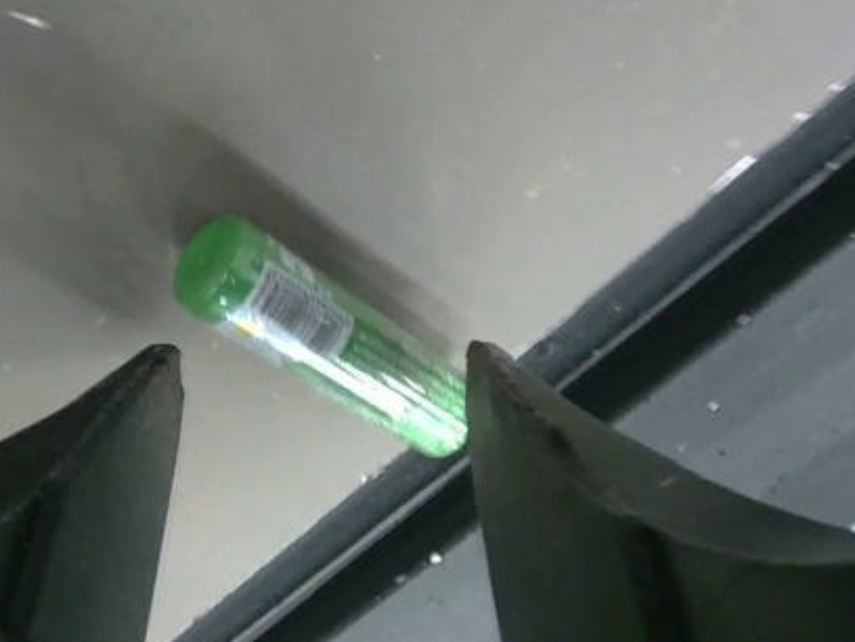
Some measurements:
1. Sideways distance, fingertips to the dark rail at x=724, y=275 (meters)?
Estimate: 0.099 meters right.
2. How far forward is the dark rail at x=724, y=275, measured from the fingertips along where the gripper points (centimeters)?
4.4 centimeters along the approach axis.
